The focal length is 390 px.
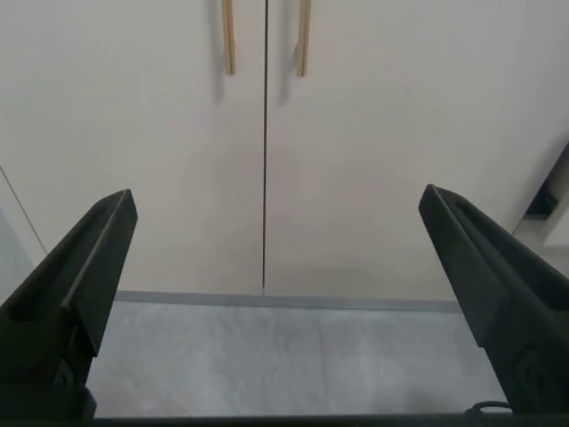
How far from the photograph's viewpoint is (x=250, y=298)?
0.799 metres

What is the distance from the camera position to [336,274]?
0.684 m

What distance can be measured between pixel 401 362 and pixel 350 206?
1.229 ft

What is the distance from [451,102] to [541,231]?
283mm

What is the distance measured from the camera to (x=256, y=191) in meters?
0.558

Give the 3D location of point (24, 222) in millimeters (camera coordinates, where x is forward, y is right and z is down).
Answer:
(593, -436, 15)

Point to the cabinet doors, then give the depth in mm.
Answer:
(266, 142), 508 mm

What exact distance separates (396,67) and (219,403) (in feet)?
2.016

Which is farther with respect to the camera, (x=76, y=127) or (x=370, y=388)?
(x=370, y=388)

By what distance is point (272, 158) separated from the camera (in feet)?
1.708

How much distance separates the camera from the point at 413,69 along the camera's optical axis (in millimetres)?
445

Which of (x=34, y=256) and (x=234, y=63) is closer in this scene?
(x=234, y=63)

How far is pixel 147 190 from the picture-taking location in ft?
1.813

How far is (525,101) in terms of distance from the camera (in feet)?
1.554

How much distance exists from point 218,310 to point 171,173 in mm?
383

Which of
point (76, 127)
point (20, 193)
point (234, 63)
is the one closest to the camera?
point (234, 63)

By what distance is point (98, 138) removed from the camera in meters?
0.494

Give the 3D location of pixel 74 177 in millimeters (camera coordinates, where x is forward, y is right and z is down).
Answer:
(534, -312, -53)
